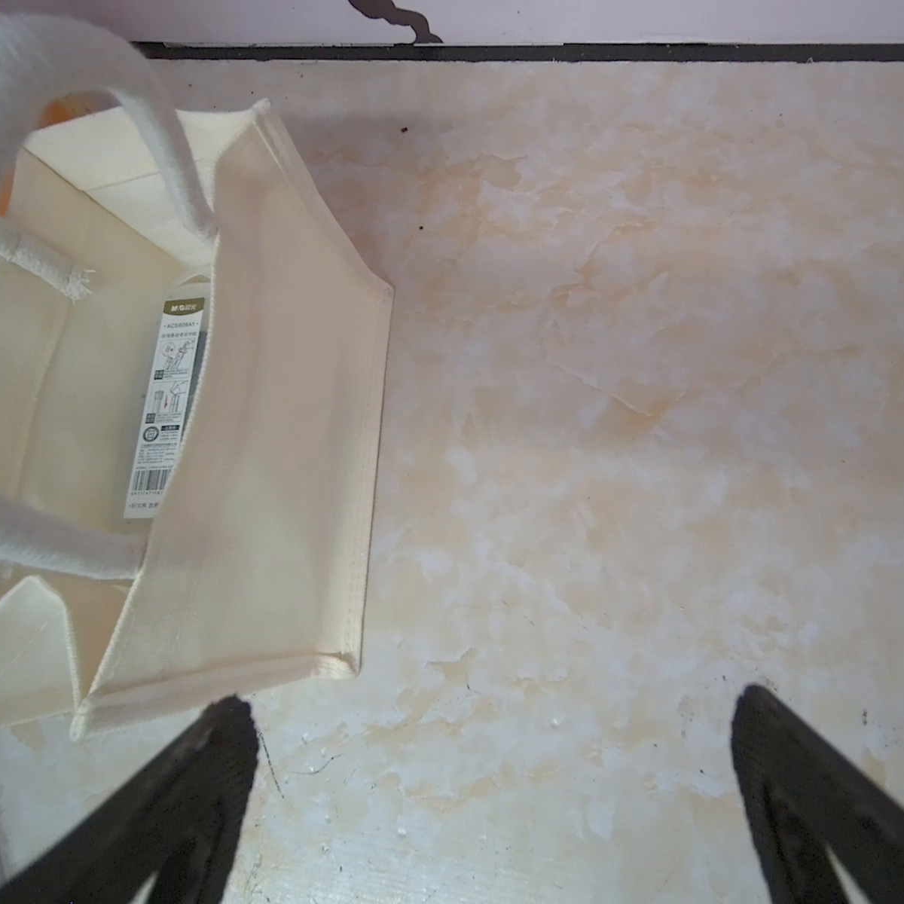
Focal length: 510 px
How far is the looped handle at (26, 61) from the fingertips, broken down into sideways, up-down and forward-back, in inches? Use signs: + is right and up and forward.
-3.2, 4.1, 1.6
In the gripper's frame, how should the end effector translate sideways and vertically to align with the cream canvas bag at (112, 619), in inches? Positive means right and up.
-5.3, -1.8
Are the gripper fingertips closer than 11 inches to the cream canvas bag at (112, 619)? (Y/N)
Y
